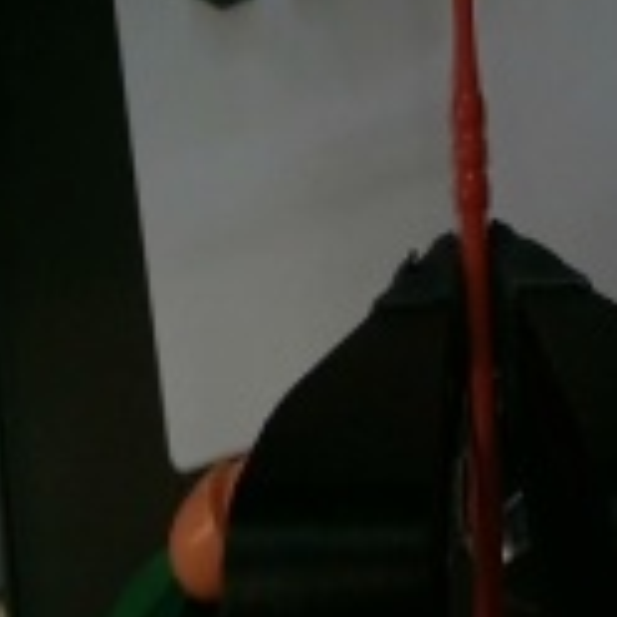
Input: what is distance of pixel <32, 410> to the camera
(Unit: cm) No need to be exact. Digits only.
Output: 44
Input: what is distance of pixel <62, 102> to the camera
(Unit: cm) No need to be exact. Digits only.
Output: 43
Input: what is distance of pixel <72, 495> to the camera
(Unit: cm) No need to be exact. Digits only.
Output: 42
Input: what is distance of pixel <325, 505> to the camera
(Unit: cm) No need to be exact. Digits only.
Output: 7
